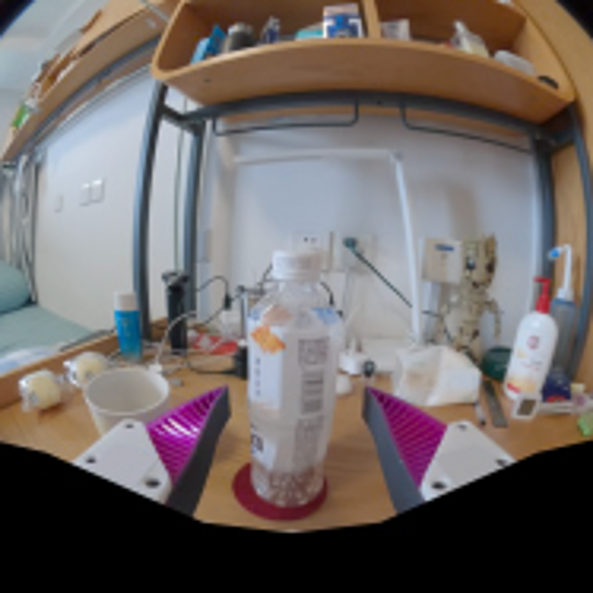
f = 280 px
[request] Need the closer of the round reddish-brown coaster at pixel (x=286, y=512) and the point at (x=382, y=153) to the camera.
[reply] round reddish-brown coaster at pixel (x=286, y=512)
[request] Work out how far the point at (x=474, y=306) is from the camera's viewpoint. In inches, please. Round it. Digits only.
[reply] 15
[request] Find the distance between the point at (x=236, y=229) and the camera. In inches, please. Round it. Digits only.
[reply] 24
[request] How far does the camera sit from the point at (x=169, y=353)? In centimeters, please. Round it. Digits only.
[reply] 47
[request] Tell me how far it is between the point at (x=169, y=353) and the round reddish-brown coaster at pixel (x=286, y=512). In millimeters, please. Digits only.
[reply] 375
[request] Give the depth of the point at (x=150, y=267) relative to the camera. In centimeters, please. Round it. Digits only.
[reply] 70
